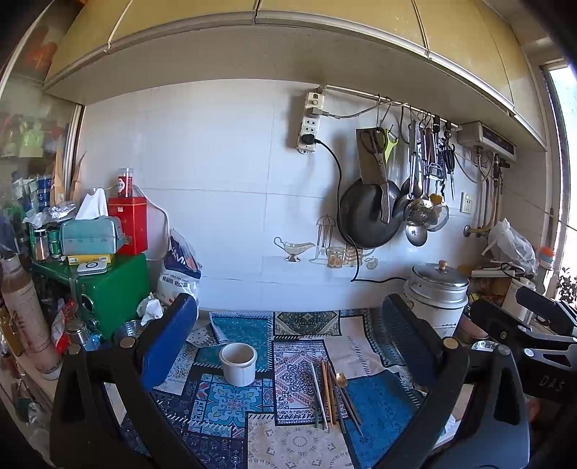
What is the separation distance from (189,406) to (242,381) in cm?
15.2

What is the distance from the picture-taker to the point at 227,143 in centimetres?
63.8

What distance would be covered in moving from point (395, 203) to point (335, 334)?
49.1cm

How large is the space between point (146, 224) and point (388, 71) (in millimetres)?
895

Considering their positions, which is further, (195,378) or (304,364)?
(304,364)

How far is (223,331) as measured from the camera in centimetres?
68.0

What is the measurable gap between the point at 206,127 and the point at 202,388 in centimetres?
75.5

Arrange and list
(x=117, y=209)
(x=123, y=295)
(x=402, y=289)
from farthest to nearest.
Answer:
(x=402, y=289) → (x=117, y=209) → (x=123, y=295)

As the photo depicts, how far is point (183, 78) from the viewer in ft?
1.78

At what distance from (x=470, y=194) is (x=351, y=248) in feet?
2.04

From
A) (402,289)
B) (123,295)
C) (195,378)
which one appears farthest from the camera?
(402,289)

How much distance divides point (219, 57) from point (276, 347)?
34.47 inches

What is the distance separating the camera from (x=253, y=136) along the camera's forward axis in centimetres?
63.9

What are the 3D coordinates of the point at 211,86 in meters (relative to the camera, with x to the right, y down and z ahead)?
(-0.259, -0.487, 0.591)

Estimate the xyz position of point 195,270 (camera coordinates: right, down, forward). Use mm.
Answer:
(-267, 108, 586)

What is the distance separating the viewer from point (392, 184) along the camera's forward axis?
624mm

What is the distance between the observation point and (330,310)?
0.77 m

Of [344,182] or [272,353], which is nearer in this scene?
[272,353]

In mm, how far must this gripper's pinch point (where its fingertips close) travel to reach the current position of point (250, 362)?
422

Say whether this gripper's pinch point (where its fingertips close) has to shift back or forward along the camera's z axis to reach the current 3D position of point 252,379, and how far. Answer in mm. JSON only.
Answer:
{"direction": "forward", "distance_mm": 341}

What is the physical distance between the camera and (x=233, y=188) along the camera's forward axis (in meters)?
0.67

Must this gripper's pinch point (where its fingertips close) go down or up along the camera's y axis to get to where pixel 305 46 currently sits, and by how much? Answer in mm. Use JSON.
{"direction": "up", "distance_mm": 480}

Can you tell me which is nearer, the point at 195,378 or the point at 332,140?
the point at 195,378

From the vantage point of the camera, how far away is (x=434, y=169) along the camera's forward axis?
0.61 metres

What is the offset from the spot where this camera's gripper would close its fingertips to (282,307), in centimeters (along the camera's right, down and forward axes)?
(-2.4, 23.0, 62.3)

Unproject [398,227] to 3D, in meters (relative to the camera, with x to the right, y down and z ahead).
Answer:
(0.363, -0.015, 0.674)

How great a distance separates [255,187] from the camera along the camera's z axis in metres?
0.67
